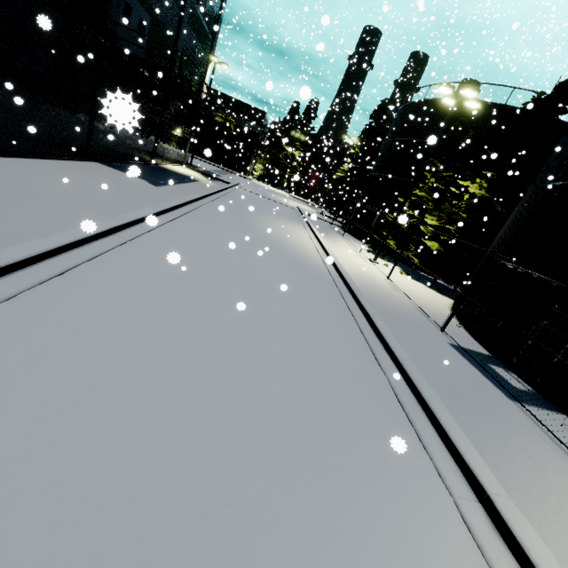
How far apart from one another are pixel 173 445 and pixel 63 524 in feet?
3.32

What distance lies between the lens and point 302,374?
4996 mm

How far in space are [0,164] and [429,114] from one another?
1029 inches

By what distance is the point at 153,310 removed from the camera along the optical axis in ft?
16.7

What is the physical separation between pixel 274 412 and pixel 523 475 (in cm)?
460

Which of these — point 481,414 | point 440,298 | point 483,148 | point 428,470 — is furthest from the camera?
point 483,148

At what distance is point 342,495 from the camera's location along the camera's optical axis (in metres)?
3.24

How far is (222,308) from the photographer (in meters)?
6.05

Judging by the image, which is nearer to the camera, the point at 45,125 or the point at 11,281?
the point at 11,281

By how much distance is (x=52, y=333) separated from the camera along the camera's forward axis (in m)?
3.79

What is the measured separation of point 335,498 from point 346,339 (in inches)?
157

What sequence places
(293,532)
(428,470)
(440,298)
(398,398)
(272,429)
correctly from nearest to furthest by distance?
1. (293,532)
2. (272,429)
3. (428,470)
4. (398,398)
5. (440,298)

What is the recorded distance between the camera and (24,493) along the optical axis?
225 cm

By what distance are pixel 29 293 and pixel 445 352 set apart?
974cm

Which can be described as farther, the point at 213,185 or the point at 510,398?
the point at 213,185

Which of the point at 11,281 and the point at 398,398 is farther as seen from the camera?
the point at 398,398

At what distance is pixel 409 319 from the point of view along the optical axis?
10.4 meters

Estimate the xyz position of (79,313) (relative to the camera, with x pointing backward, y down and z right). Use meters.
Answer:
(-4.31, 0.45, -3.10)

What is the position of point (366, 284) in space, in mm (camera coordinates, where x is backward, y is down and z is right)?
(-12875, 20, 3762)

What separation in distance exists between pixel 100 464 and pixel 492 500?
15.2 feet

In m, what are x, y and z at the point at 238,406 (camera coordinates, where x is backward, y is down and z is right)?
(-3.83, 1.65, -0.62)

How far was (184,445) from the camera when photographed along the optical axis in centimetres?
307

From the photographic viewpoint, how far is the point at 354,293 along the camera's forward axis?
9898 mm
